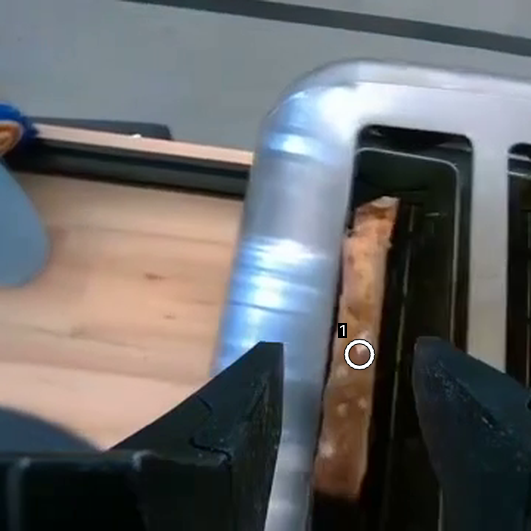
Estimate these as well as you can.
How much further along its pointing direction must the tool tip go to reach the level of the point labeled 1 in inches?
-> 0.7 in.
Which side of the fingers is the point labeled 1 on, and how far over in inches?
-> Right 0.1 in.
